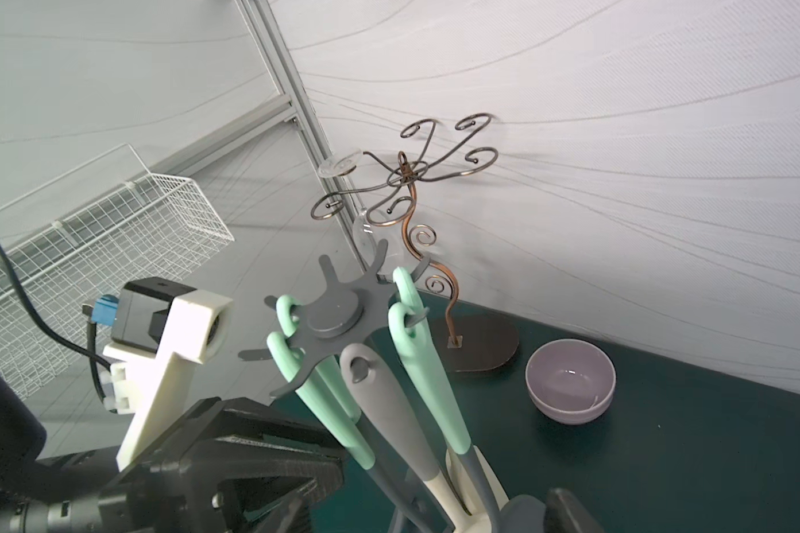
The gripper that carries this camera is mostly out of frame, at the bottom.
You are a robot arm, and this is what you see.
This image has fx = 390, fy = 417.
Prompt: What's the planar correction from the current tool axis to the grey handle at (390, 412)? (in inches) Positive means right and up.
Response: [-0.7, -1.9]

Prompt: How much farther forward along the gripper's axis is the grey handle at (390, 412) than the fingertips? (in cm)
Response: 8.6

